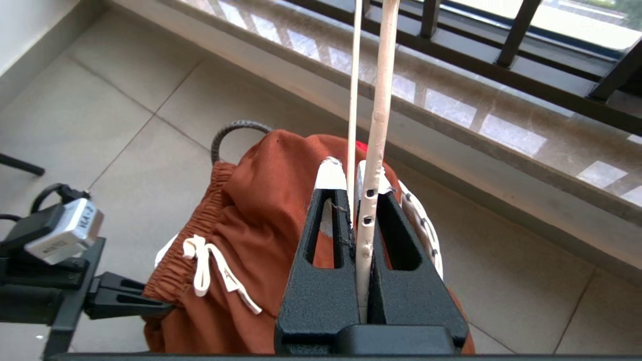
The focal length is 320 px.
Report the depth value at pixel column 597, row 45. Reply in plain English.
Roughly 17.8 inches from the viewpoint.
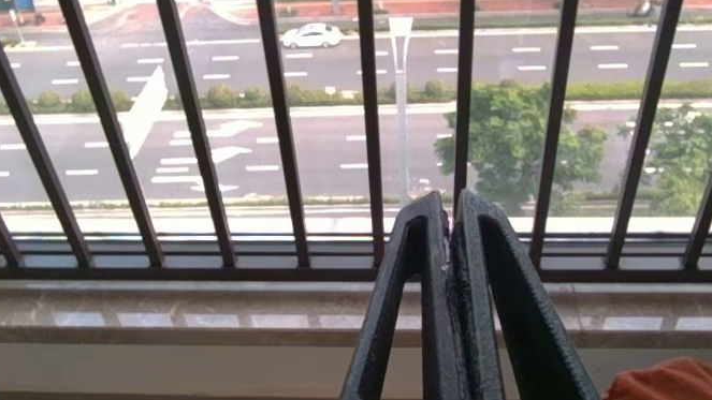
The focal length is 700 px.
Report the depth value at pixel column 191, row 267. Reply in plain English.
Roughly 46.2 inches from the viewpoint.
